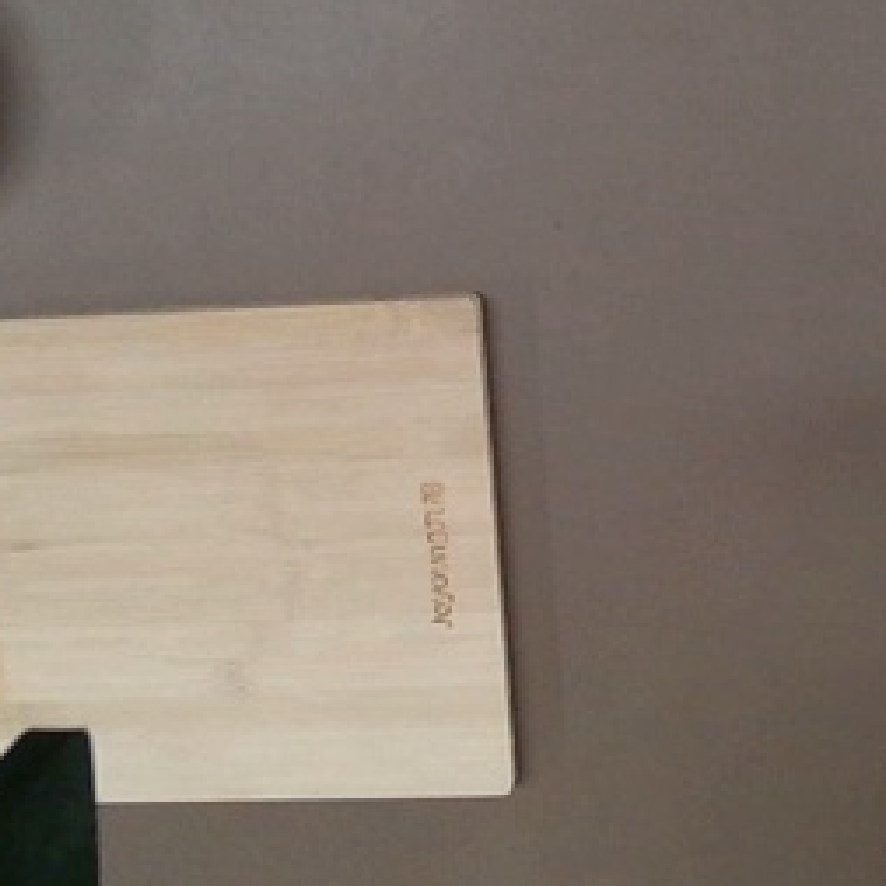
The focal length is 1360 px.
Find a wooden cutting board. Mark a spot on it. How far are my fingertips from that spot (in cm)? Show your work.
Where the fingertips would meet: at (496, 818), depth ≈ 16.4 cm
Wooden cutting board: at (225, 544), depth ≈ 62.9 cm
Forward = object depth − fingertip depth = 62.9 − 16.4 = 46.5 cm
Right of the fingertips ≈ -15.5 cm
Down from the fingertips ≈ 4.9 cm
Total distance = √(forward² + right² + down²) = √(46.5² + (-15.5)² + 4.9²) = 49.3 cm
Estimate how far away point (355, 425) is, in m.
0.616
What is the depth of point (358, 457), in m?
0.619
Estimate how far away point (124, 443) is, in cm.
62.4
